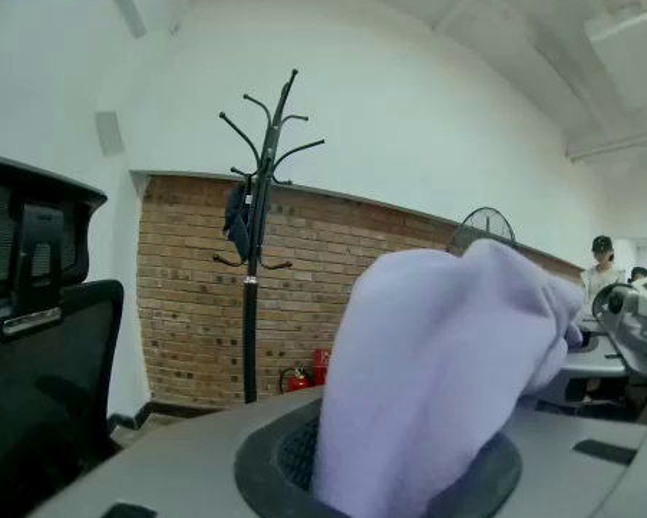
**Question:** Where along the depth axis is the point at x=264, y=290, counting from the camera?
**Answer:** 117.2cm.

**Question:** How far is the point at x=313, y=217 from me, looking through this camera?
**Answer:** 120.8cm.

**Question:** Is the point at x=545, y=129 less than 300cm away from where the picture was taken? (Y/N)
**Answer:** Y.

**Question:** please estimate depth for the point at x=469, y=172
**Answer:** 120.0cm.

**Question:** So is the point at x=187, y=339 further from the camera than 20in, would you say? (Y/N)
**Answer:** Y.

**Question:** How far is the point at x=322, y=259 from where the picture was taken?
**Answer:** 121.9cm.

